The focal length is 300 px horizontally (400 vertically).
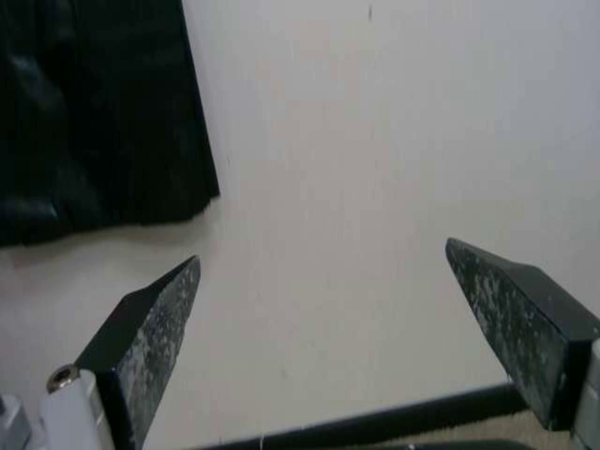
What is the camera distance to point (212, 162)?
16.29 inches

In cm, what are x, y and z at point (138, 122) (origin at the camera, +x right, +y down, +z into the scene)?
(-20.9, -10.2, 38.7)

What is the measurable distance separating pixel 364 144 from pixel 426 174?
116mm

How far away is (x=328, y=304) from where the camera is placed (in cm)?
53.1

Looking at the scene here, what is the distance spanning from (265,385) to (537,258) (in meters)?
0.531

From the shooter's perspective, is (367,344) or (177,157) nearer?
(177,157)

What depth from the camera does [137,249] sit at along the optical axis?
0.472 m

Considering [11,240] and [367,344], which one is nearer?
[11,240]

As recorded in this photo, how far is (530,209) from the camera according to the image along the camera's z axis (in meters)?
0.541

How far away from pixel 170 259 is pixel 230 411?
240mm

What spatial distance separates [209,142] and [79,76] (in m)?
0.166

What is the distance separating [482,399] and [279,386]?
407mm

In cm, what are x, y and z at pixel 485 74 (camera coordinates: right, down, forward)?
(29.5, -18.6, 48.5)

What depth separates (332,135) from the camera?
18.68 inches

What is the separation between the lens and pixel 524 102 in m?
0.502

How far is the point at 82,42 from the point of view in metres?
0.364

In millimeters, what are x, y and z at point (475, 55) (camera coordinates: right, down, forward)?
(275, -205, 478)

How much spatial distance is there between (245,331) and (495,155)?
1.584 feet

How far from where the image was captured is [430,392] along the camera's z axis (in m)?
0.596

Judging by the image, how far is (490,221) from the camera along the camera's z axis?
1.762 feet

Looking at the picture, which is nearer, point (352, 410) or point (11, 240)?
point (11, 240)
